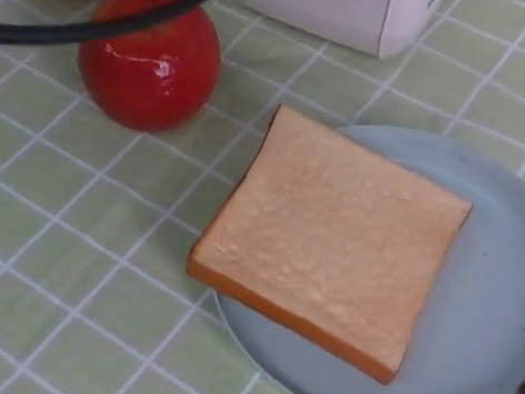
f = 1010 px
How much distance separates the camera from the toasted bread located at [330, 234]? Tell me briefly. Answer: The depth is 49.9 cm.
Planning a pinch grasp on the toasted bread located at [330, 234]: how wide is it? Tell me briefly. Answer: Around 10.8 cm across.
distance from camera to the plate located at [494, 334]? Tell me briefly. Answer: About 51.2 cm from the camera.
